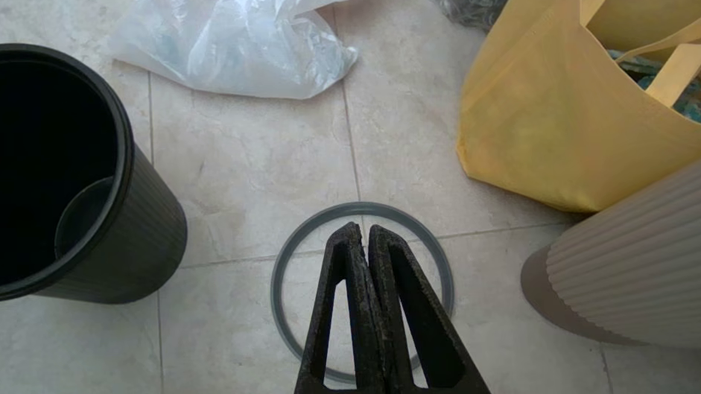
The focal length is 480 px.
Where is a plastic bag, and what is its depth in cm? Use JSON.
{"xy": [242, 42], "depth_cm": 66.5}
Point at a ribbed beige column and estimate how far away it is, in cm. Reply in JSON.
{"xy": [676, 271], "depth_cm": 40.0}
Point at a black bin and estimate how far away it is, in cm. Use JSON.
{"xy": [17, 202], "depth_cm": 62.3}
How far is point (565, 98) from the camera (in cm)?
52.1
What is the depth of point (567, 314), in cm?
60.6
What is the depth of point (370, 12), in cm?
76.4
